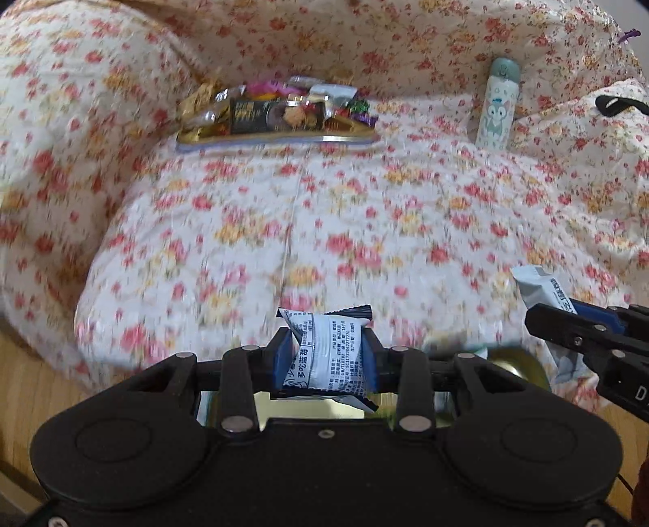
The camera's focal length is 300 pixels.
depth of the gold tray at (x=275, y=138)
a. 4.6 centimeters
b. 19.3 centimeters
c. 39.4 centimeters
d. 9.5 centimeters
c
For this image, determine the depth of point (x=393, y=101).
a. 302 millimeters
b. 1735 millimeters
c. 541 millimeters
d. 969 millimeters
c
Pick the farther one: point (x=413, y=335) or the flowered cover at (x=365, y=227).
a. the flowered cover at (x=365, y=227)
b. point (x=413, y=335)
a
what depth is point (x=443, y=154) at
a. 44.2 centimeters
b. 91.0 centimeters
a
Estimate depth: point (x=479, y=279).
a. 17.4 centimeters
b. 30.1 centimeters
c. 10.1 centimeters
b
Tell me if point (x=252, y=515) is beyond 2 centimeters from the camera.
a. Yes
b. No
a
